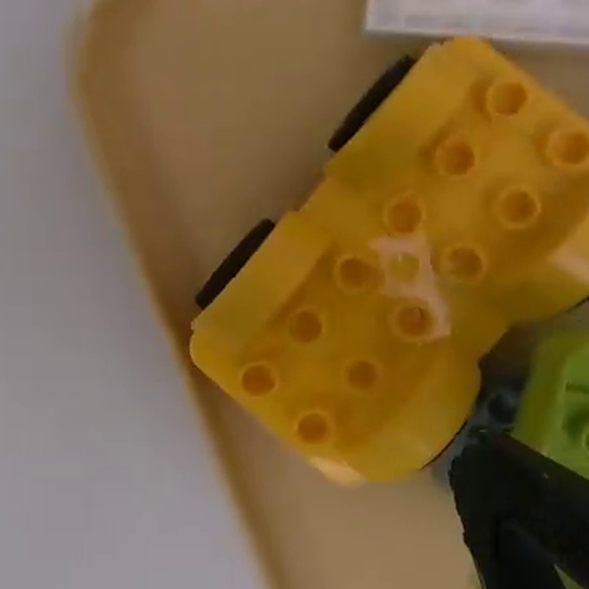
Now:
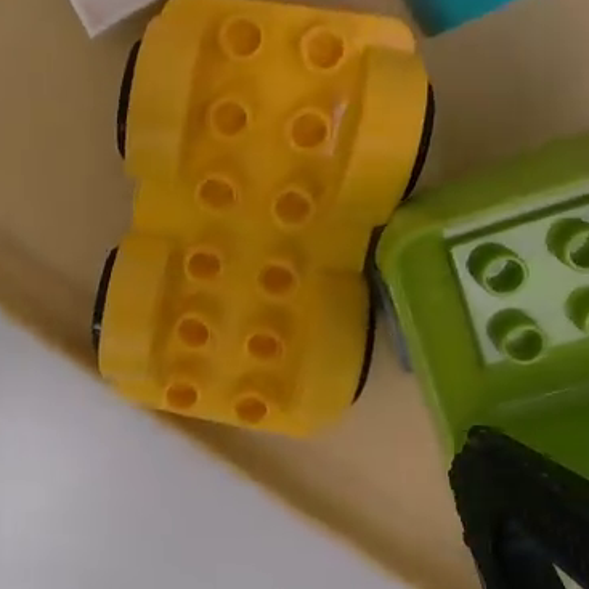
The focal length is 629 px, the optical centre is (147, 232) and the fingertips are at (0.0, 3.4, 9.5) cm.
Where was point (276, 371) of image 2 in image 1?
[360, 405]
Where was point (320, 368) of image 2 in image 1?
[404, 424]
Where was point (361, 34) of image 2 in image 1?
out of view
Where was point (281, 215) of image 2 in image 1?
[451, 264]
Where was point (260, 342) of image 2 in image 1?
[362, 369]
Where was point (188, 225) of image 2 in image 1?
[360, 231]
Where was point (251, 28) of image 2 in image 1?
[517, 96]
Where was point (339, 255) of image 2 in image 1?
[476, 330]
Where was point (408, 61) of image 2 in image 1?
out of view
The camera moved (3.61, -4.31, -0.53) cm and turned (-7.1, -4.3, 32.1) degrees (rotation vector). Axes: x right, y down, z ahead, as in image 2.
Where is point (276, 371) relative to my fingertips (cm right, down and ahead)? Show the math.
Same point in image 1: (360, 405)
Lens distortion: small
Corrected for the turn = (360, 405) rotated by (7.1, 4.3, -32.1) degrees = (448, 178)
Shift in y = 178 − 371 = -193 px
Pixels from centre = 178 − 232 = -54 px
Depth = (focal length × move down − pixels from centre × move ahead) / shift = (629 × (-4.31) − (-54) × (-0.53)) / (-193) = (-2710.99 − 28.62) / (-193) = -2739.61 / (-193) = 14.2 cm
Right of the camera = (x − centre x) × depth / focal length = (276 − 147) × 14.2 / 629 = 2.9 cm
Down from the camera = (y − centre y) × depth / focal length = (371 − 232) × 14.2 / 629 = 3.1 cm
From the fingertips = (right, down, depth) − fingertips = (2.9, 3.1, 14.2) − (0.0, 3.4, 9.5) = (2.9, -0.3, 4.7) cm
Is that point where the fingertips would close? no
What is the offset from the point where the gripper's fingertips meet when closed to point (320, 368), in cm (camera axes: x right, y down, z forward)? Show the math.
Same point in image 1: (404, 424)
Lens distortion: small
Corrected for the turn = (404, 424) rotated by (7.1, 4.3, -32.1) degrees = (498, 170)
Shift in y = 170 − 368 = -198 px
Pixels from centre = 170 − 232 = -62 px
Depth = (focal length × move down − pixels from centre × move ahead) / shift = (629 × (-4.31) − (-62) × (-0.53)) / (-198) = (-2710.99 − 32.86) / (-198) = -2743.85 / (-198) = 13.9 cm
Right of the camera = (x − centre x) × depth / focal length = (320 − 147) × 13.9 / 629 = 3.8 cm
Down from the camera = (y − centre y) × depth / focal length = (368 − 232) × 13.9 / 629 = 3.0 cm
From the fingertips = (right, down, depth) − fingertips = (3.8, 3.0, 13.9) − (0.0, 3.4, 9.5) = (3.8, -0.4, 4.4) cm
Is that point where the fingertips would close? no
